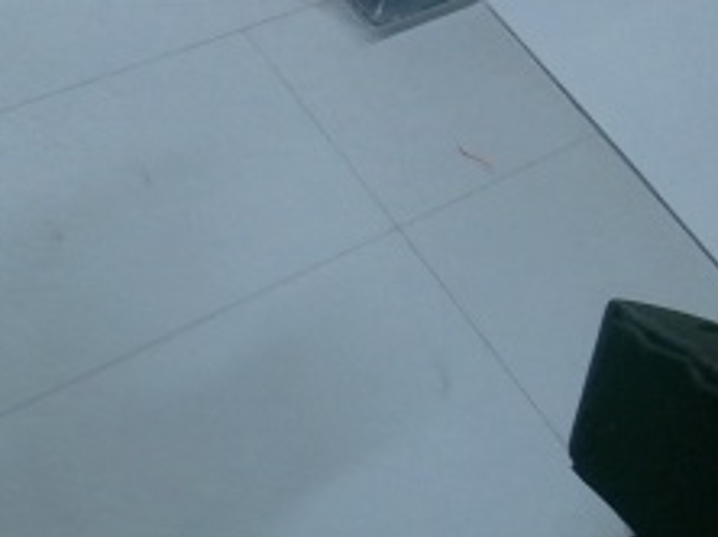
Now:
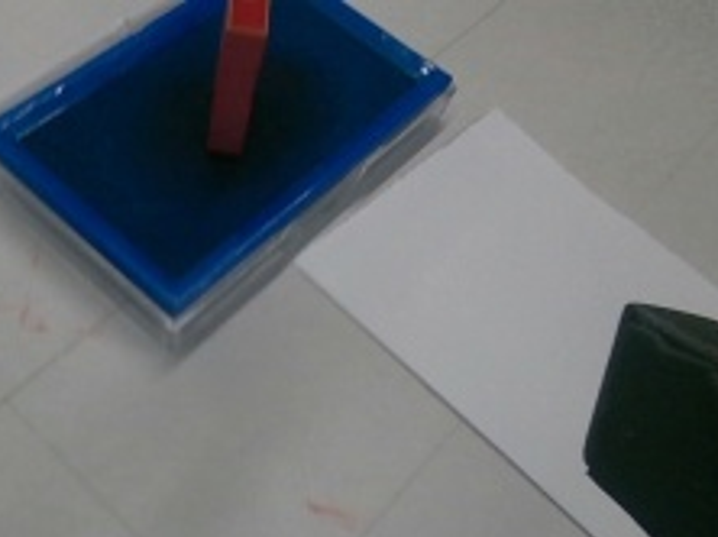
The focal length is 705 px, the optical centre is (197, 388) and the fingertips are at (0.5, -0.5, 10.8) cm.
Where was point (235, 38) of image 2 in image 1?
out of view
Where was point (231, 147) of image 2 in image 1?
out of view
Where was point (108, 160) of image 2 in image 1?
out of view
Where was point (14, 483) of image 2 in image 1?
[241, 79]
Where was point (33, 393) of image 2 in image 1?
[265, 30]
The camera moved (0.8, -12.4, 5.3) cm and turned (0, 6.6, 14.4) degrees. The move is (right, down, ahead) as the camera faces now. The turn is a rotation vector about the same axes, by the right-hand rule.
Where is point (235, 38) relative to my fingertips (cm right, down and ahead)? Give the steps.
Match in image 1: out of view, so can't triangulate
Estimated depth ≈ 17.9 cm
Right of the camera = (x - centre x) × depth / focal length = (235 - 197) × 17.9 / 705 = 1.0 cm
Down from the camera = (y - centre y) × depth / focal length = (38 - 388) × 17.9 / 705 = -8.9 cm
Offset = (right, down, depth) - fingertips = (1.0, -8.9, 17.9) - (0.5, -0.5, 10.8) = (0.5, -8.4, 7.1) cm
If I closed now, would that point be between the fingertips? no
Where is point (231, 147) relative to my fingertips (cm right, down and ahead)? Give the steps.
Match in image 1: out of view, so can't triangulate
Estimated depth ≈ 20.9 cm
Right of the camera = (x - centre x) × depth / focal length = (231 - 197) × 20.9 / 705 = 1.0 cm
Down from the camera = (y - centre y) × depth / focal length = (147 - 388) × 20.9 / 705 = -7.1 cm
Offset = (right, down, depth) - fingertips = (1.0, -7.1, 20.9) - (0.5, -0.5, 10.8) = (0.5, -6.6, 10.1) cm
If I closed now, would that point be between the fingertips? no
